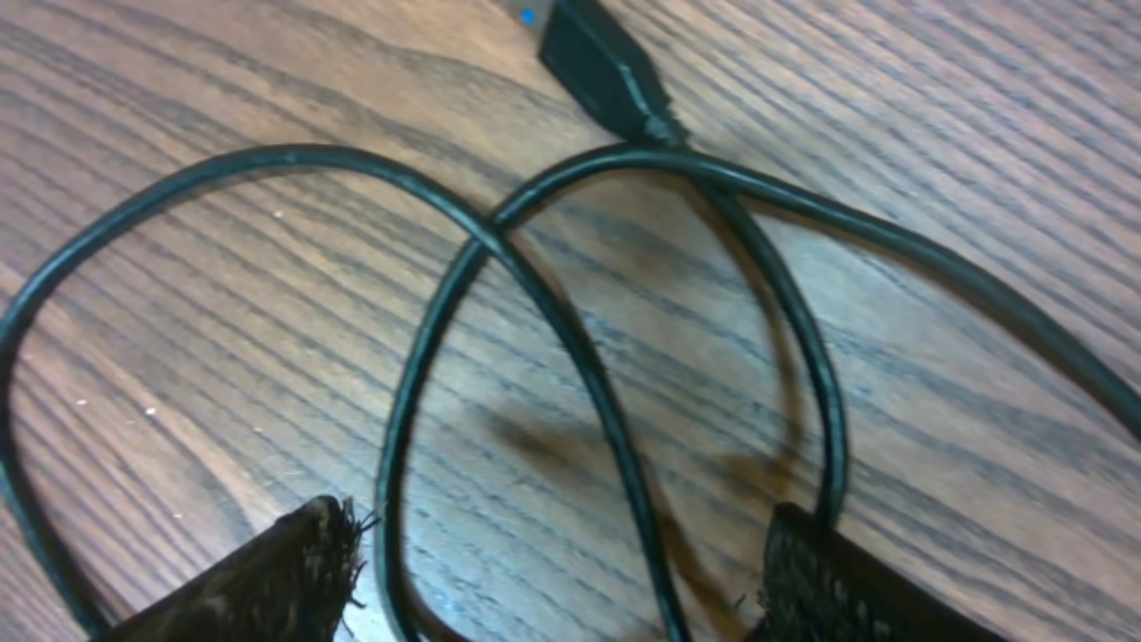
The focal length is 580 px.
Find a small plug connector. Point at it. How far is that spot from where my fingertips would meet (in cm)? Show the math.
Where the fingertips would meet: pixel (564, 530), depth ≈ 9.5 cm
Small plug connector: pixel (592, 54), depth ≈ 11.4 cm
Forward = object depth − fingertip depth = 11.4 − 9.5 = 1.9 cm
Right of the fingertips ≈ 0.6 cm
Down from the fingertips ≈ -8.7 cm
Total distance = √(forward² + right² + down²) = √(1.9² + 0.6² + (-8.7)²) = 8.9 cm
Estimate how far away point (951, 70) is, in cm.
11.3
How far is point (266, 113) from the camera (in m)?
0.135
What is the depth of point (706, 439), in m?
0.122
